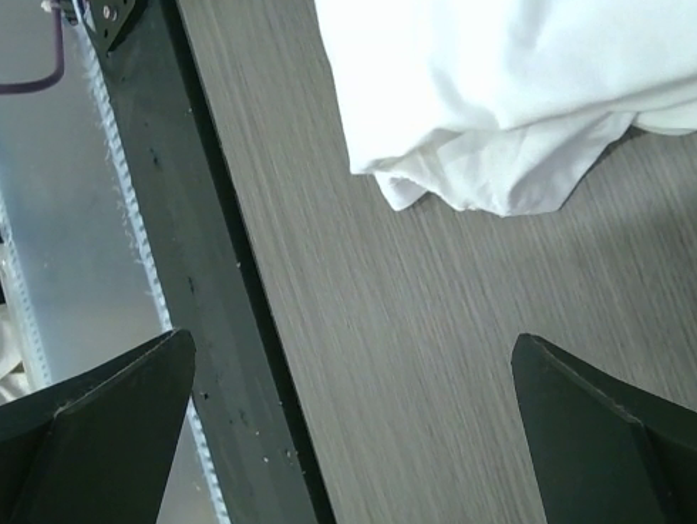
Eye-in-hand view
Question: Which object lies further away from the lens, pixel (26, 9) or pixel (599, 281)? Reply in plain English.
Answer: Pixel (26, 9), I'd say.

Question: How far is pixel (413, 341) located from pixel (468, 61)? Reply in plain English.
Answer: Around 0.133m.

Question: Please tell me whether pixel (413, 341) or pixel (141, 121) is farther from the camera. Reply in plain English.
Answer: Pixel (141, 121) is the more distant one.

Question: Estimate the distance from the camera to pixel (44, 9). Reply in plain English.
Answer: It's about 0.485m away.

Question: Tell me how far into the scene pixel (468, 61) sits, measured from the camera. Reply in plain English.
Answer: Depth: 0.174m.

Question: what is distance of pixel (249, 412) to the camera
Reply in plain English.
Answer: Somewhere near 0.373m.

Question: How far does pixel (26, 9) sit from pixel (599, 281)? Reply in plain English.
Answer: approx 0.599m

